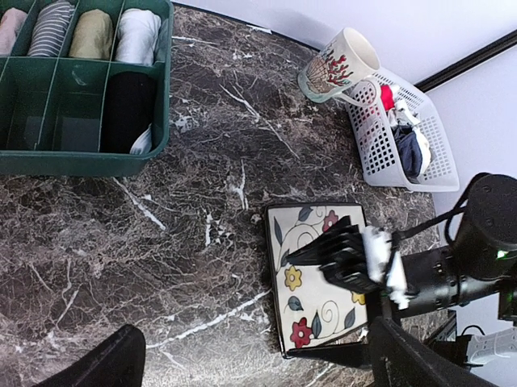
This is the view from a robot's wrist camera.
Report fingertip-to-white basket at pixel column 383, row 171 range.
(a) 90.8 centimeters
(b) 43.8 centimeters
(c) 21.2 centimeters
b
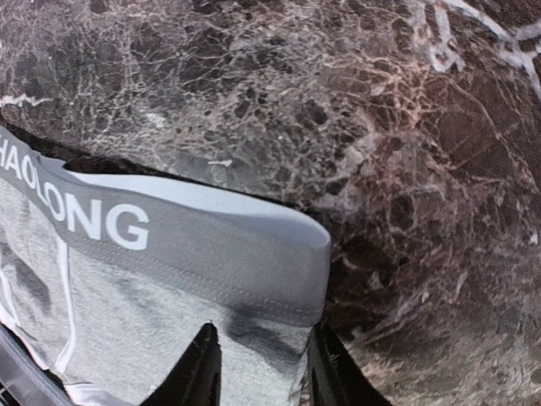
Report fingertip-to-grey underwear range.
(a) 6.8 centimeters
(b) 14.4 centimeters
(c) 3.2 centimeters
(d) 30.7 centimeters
a
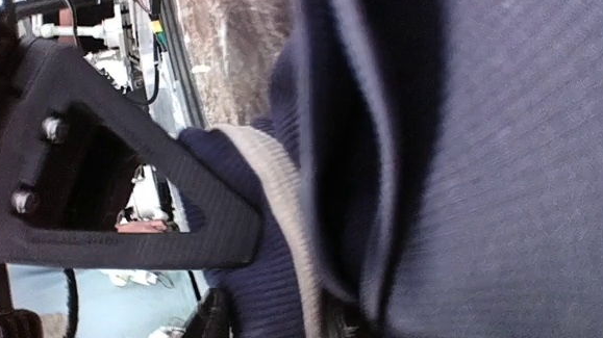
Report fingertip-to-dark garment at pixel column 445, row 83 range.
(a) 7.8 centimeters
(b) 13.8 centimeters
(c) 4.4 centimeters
a
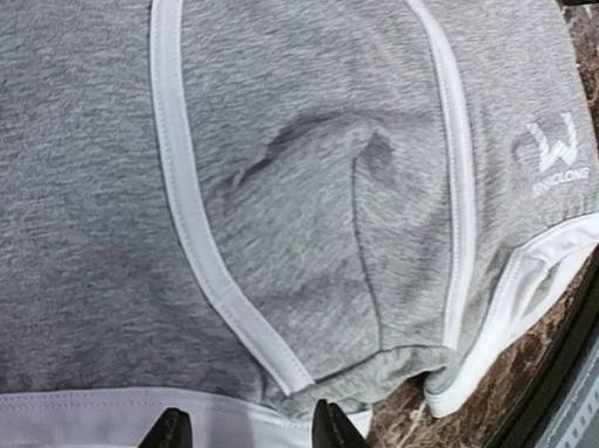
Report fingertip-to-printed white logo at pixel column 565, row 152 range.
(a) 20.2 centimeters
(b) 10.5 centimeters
a
